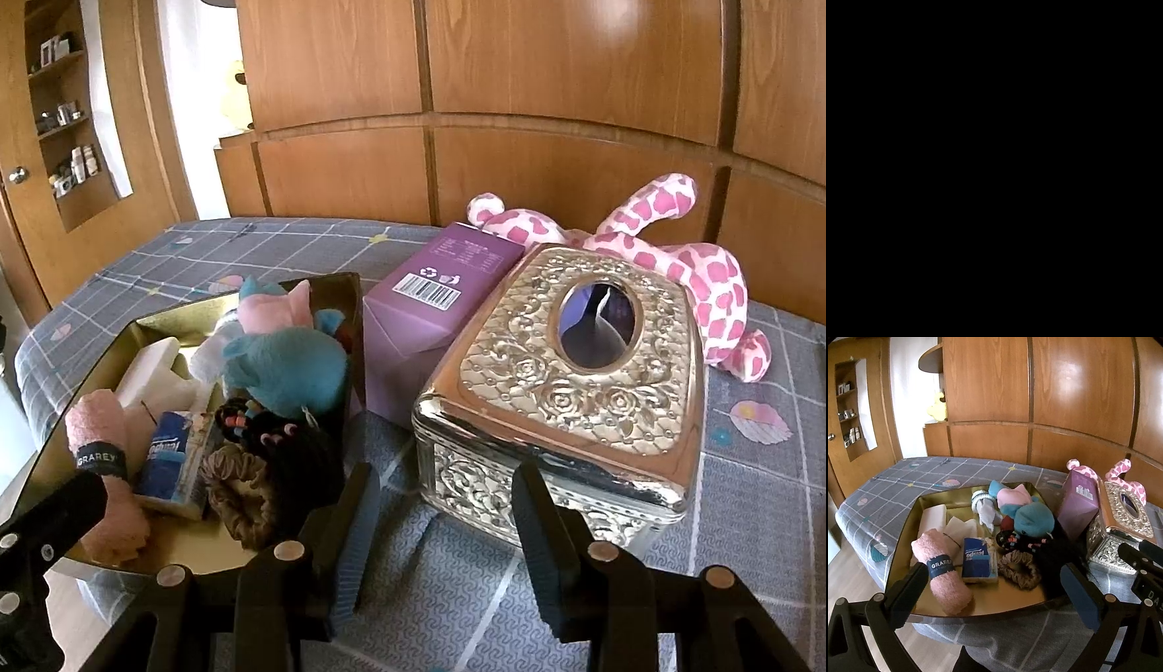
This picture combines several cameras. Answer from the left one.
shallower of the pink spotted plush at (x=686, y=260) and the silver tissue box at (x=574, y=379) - the silver tissue box
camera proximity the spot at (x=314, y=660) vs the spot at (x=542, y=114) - the spot at (x=314, y=660)
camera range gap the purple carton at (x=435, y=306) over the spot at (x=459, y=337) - 3.1 cm
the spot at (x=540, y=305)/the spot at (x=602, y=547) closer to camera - the spot at (x=602, y=547)
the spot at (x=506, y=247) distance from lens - 27.5 cm
